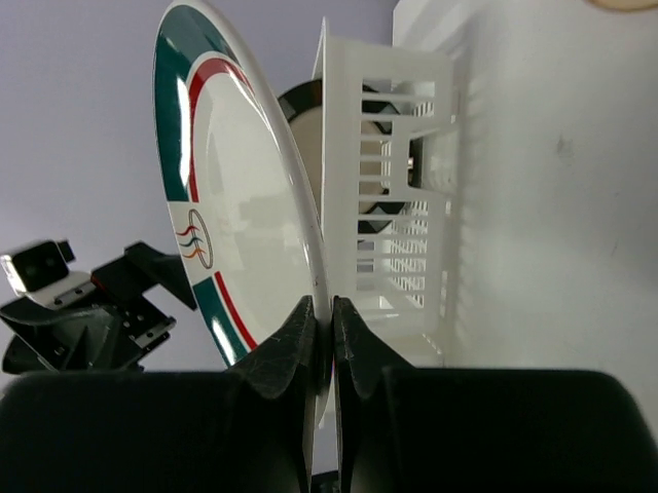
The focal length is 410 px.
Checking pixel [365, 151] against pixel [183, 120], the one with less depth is pixel [183, 120].
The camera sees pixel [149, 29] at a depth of 691 millimeters.
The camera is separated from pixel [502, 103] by 335 millimeters.
